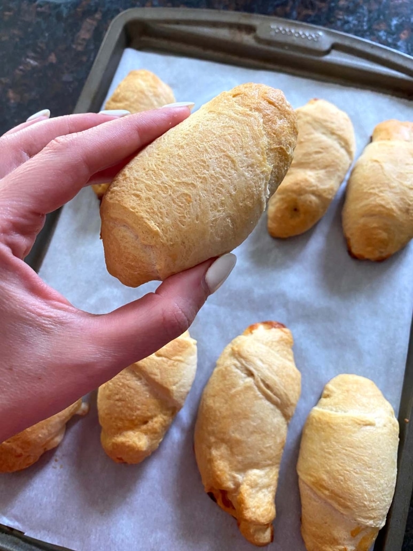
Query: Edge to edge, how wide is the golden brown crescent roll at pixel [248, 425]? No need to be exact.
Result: I'd say 49 millimeters.
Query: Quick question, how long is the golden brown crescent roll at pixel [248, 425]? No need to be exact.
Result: Maybe 115 millimeters.
